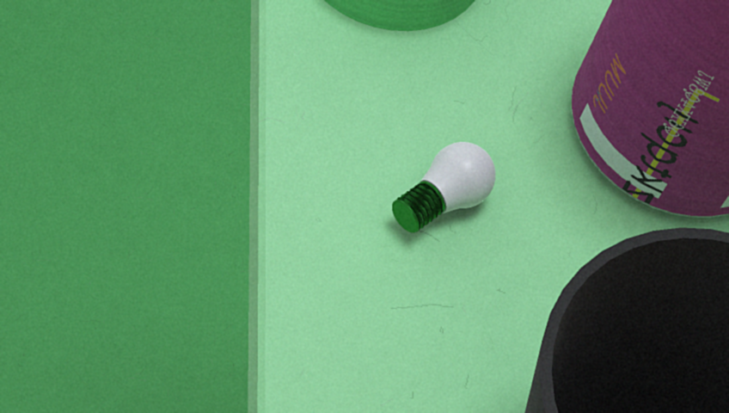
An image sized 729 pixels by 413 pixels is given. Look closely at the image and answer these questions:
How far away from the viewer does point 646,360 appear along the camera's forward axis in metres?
0.47

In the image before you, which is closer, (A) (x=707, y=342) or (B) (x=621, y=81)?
(A) (x=707, y=342)

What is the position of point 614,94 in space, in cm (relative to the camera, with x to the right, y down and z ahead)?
(7.6, -3.4, 51.9)

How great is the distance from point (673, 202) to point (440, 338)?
3.47 inches

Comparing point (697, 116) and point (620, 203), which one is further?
point (620, 203)

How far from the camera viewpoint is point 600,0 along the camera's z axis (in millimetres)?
584

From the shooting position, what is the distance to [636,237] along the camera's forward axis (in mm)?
428

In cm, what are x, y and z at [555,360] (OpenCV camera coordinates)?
(4.9, 4.0, 44.0)

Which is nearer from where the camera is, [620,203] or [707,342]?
[707,342]

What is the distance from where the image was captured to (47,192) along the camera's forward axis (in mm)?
1470

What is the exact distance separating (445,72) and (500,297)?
3.25 inches

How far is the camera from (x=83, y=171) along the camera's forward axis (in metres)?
1.49

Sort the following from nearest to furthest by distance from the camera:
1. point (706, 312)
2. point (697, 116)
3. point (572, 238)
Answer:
point (706, 312) < point (697, 116) < point (572, 238)

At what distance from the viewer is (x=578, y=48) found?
572 millimetres

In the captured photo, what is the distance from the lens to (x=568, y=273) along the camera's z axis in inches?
20.76

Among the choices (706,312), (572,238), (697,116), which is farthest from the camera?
(572,238)

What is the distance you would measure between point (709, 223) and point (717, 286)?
10.2 centimetres

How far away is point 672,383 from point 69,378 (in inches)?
38.13

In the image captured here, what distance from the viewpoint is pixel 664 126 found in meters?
0.51

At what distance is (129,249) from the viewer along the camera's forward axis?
57.28 inches

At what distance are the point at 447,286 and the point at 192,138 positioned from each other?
1.02 meters

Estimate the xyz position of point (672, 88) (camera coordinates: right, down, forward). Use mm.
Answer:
(89, -34, 494)

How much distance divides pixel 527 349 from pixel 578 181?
6.4 cm
